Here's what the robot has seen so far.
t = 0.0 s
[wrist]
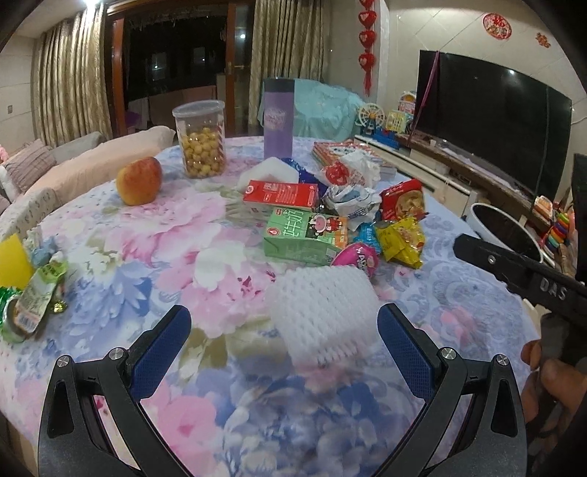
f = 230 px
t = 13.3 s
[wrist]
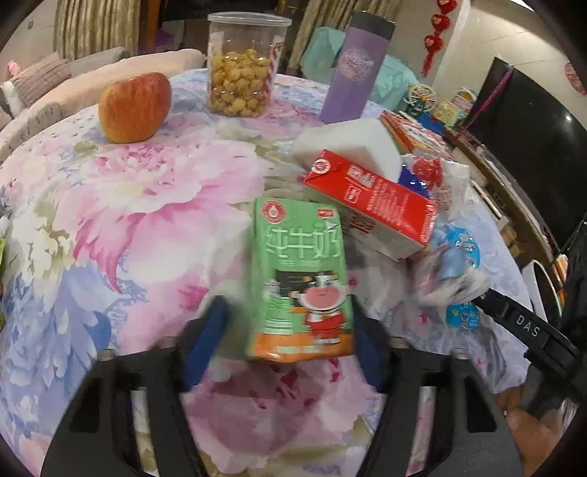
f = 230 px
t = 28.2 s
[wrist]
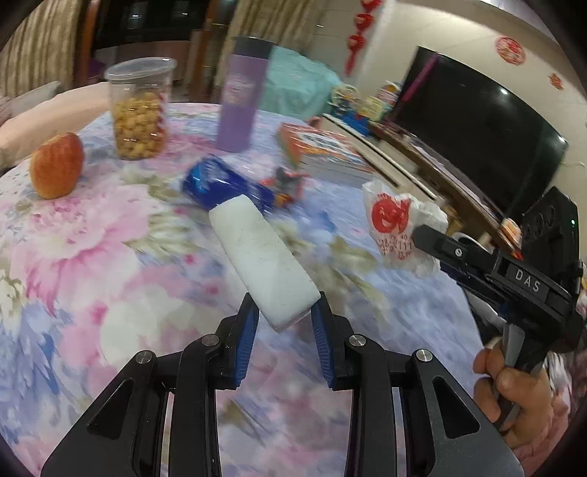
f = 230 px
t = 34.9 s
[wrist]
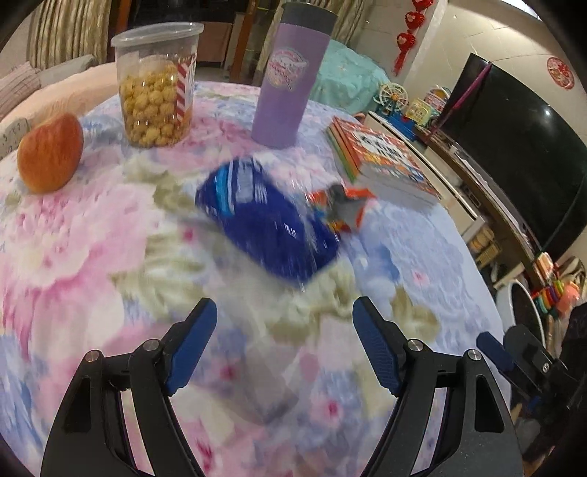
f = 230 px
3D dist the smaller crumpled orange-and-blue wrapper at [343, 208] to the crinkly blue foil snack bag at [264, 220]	8.7 centimeters
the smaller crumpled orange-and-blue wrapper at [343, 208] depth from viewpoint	18.7 centimeters
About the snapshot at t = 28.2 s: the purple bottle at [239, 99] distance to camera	28.4 centimeters
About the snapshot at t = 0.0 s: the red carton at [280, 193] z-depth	25.6 centimeters
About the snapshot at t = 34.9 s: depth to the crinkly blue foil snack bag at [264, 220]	12.7 centimeters
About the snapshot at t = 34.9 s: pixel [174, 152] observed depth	22.3 centimeters
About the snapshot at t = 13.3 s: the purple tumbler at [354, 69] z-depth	23.0 centimeters
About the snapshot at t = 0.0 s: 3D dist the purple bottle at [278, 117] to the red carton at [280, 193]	23.8 centimeters
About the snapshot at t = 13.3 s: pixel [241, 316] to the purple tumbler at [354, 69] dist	31.7 centimeters
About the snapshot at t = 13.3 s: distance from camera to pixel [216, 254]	13.4 centimeters
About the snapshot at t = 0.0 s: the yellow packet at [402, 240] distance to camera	20.9 centimeters
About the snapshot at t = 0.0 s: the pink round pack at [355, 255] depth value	20.4 centimeters
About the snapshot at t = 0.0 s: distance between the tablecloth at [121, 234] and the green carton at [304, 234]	24.9 centimeters
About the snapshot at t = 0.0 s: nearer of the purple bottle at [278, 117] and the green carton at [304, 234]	the green carton
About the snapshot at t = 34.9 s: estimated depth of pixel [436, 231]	26.6 centimeters
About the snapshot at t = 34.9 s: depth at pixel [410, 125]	124.6 centimeters
